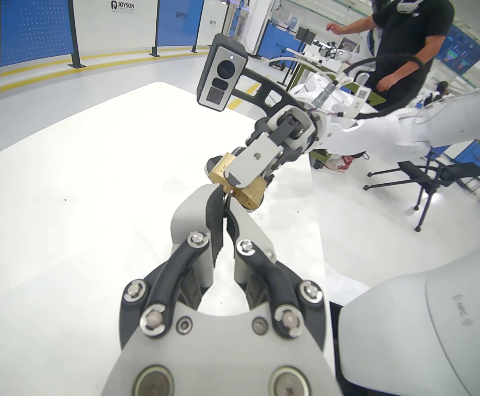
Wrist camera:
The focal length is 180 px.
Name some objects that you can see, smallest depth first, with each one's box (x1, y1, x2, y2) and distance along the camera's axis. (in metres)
white partition panel: [74, 0, 158, 55]; 1.842 m
red sneaker: [324, 156, 352, 172]; 2.037 m
blue partition panel: [156, 0, 204, 46]; 2.873 m
black monitor: [295, 26, 316, 45]; 3.319 m
white partition panel: [197, 0, 227, 45]; 3.521 m
blue partition panel: [258, 24, 300, 68]; 4.381 m

